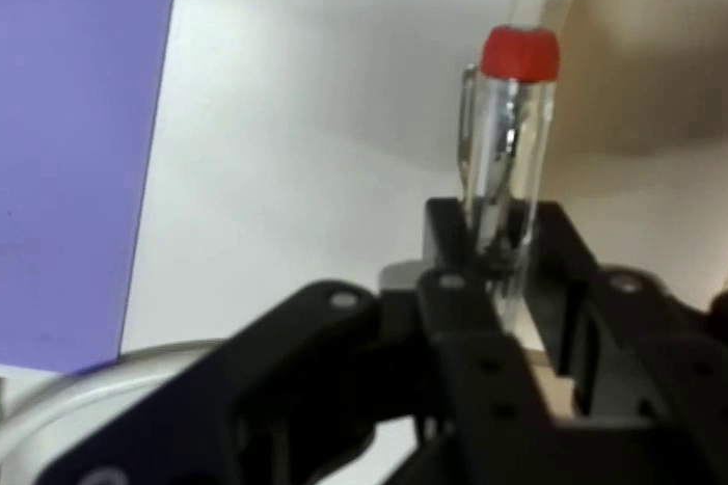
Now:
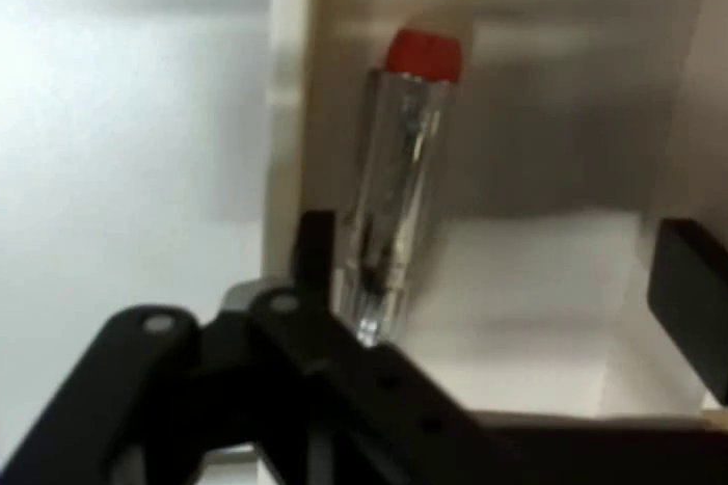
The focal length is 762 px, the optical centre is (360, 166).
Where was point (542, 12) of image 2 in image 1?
[682, 11]
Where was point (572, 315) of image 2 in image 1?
hidden
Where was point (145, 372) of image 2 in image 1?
on the gripper
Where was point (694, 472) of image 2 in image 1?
on the gripper
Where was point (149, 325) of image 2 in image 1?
on the gripper
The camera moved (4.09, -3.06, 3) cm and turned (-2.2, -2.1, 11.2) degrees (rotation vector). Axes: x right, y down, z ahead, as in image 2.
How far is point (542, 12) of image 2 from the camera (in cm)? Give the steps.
Same point in image 1: (682, 11)
Lens distortion: small
With the camera's turn undone = (682, 11) rotated by (2.2, 2.1, -11.2) degrees = (678, -86)
Disparity in x = 678 − 542 = 136 px
Pixels from centre = 678 − 360 = 318 px
Depth = (focal length × move right − pixels from centre × move ahead) ÷ disparity = (762 × 4.09 − 318 × 3) ÷ 136 = (3116.58 − 954) ÷ 136 = 2162.58 ÷ 136 = 15.9 cm
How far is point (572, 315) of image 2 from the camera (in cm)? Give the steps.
Same point in image 1: hidden, so can't triangulate
Depth ≈ 19.1 cm
